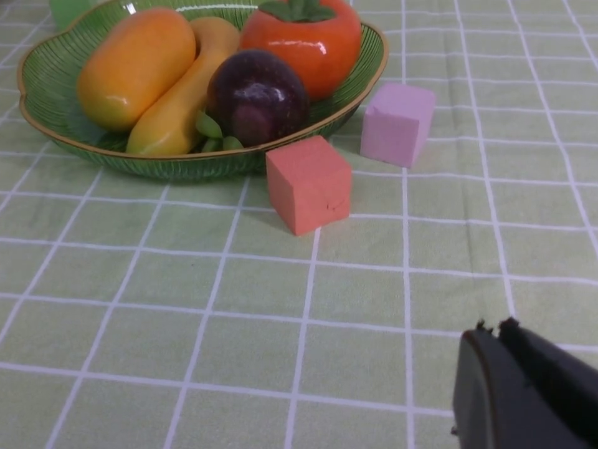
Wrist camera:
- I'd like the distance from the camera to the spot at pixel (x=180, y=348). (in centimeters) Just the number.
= 25.9
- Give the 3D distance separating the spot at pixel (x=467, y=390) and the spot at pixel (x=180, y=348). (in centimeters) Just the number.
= 18.9
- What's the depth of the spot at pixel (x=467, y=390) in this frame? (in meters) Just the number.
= 0.091
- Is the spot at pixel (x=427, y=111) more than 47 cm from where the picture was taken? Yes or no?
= no
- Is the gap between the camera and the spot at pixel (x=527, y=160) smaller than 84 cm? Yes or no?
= yes
